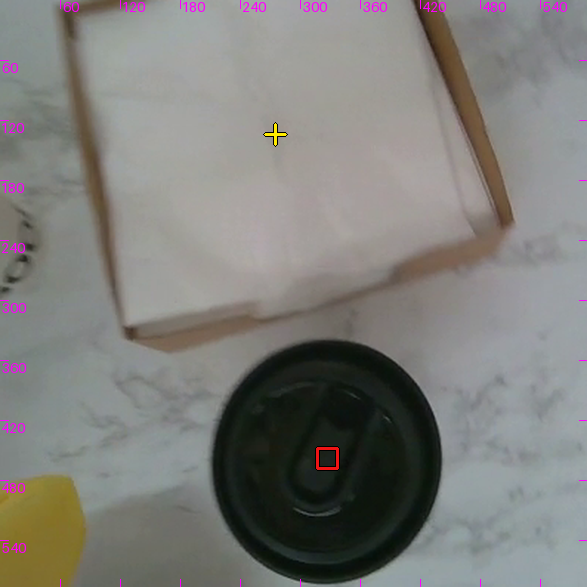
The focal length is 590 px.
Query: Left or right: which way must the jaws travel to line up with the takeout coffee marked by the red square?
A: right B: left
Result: B
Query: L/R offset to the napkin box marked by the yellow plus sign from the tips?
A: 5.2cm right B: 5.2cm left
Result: B
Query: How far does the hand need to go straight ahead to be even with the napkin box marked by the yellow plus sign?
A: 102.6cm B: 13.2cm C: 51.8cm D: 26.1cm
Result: D
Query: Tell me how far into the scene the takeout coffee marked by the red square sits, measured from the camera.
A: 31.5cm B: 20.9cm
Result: B
